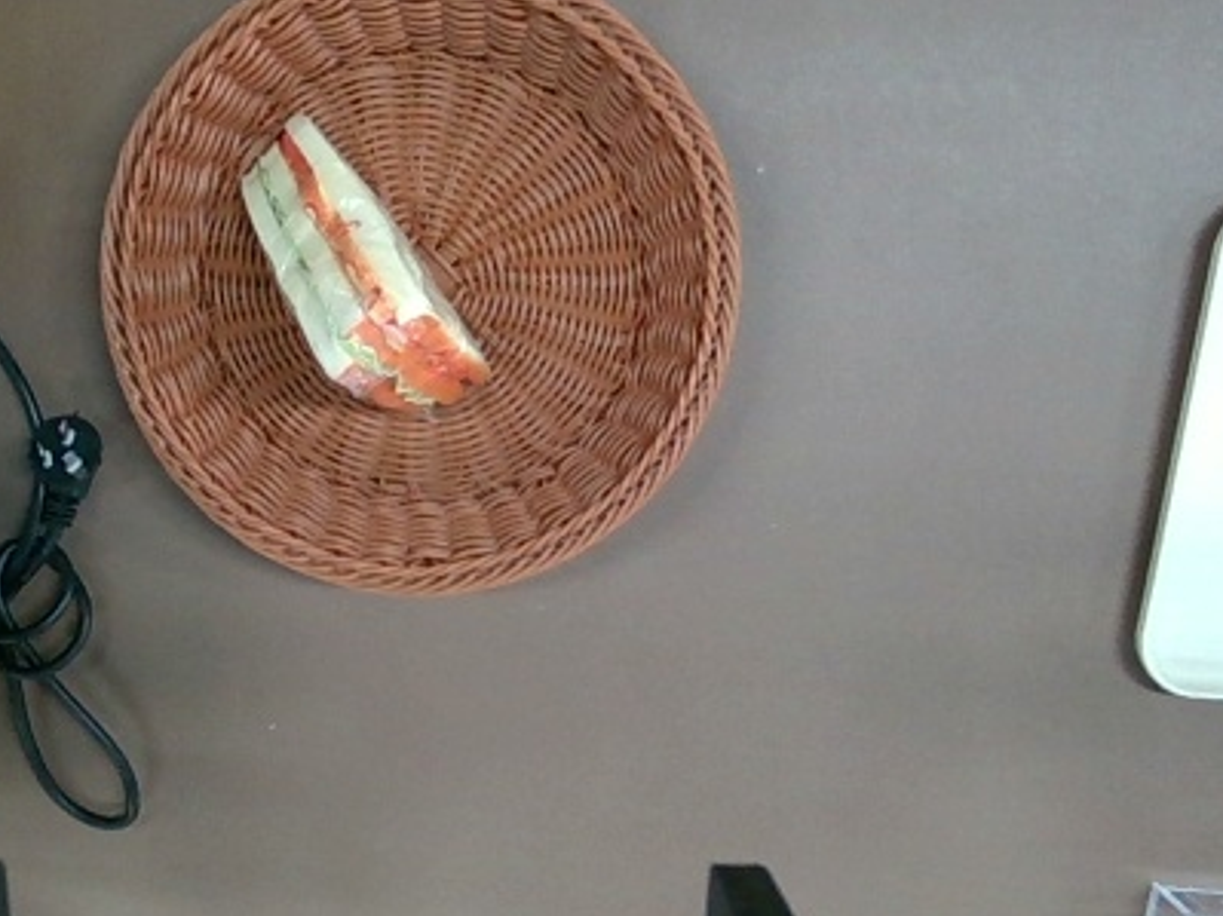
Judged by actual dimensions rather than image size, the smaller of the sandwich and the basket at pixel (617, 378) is the sandwich.
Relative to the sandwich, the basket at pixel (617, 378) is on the right in the image.
